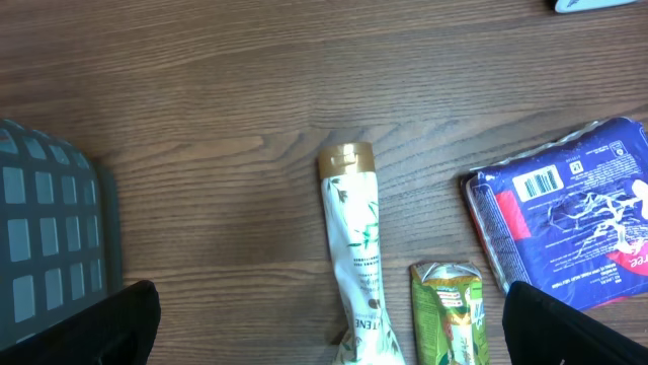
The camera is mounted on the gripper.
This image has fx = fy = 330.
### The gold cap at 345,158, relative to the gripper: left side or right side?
Right

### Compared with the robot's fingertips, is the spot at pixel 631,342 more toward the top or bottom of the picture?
Bottom

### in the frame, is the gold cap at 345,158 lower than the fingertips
No

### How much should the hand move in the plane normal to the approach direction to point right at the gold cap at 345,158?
1.7 cm to the right, 2.7 cm down

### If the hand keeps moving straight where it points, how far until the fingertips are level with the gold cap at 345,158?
Around 17.9 cm

